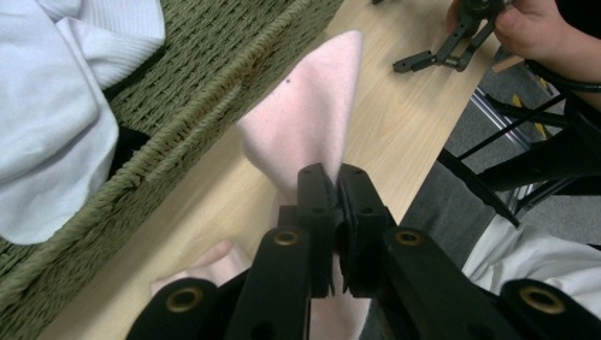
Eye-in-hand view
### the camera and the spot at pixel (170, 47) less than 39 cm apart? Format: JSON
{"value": true}

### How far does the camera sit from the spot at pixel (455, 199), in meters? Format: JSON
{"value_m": 0.435}

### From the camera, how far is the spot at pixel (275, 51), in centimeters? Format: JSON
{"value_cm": 19.1}

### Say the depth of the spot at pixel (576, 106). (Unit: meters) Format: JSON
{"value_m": 0.394}

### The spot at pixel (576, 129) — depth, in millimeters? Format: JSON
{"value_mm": 411}

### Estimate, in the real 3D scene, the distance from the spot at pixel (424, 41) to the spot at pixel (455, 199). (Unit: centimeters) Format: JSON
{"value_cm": 21.9}

